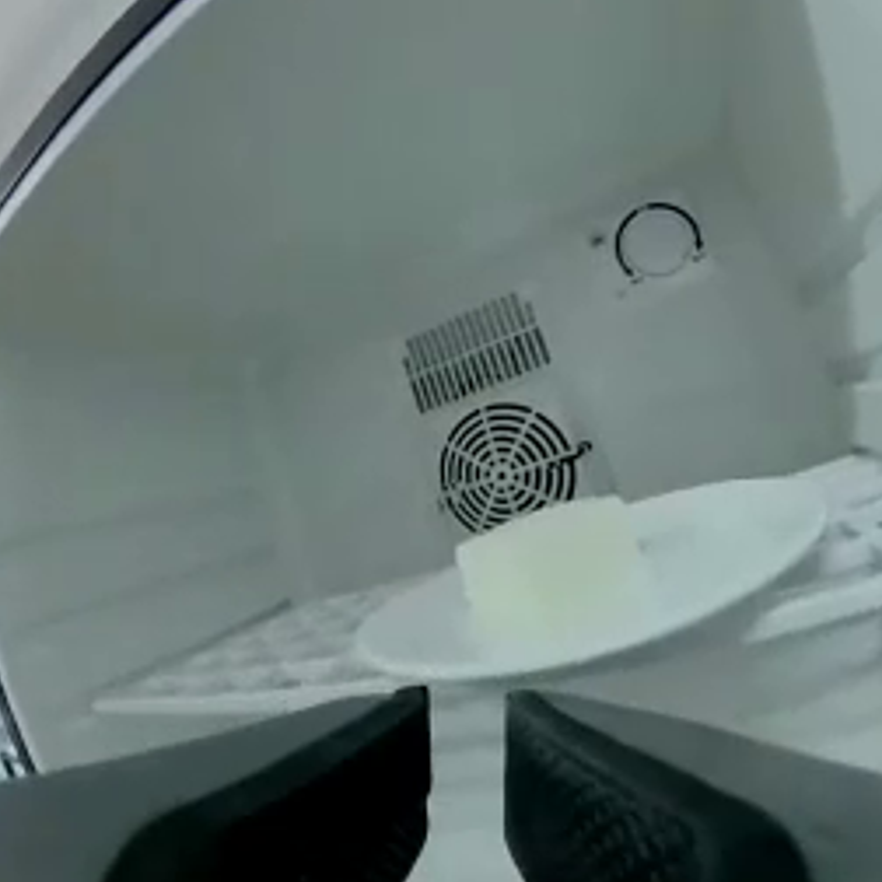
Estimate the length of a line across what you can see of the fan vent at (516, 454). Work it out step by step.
Real span ≈ 8.7 cm
Opposite edges: (441, 484), (566, 436)
Span in pixels = sqrt((566 - 441)^2 + (484 - 436)^2) = 134 px
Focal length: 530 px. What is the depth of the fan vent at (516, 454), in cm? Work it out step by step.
Depth = focal length * real span / span in pixels = 530 * 8.7 / 134 = 34.4 cm
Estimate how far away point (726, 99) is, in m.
0.24
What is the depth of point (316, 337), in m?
0.38
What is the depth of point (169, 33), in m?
0.14
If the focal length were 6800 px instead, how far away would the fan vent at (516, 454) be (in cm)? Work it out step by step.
Depth = focal length * real span / span in pixels = 6800 * 8.7 / 134 = 441.5 cm
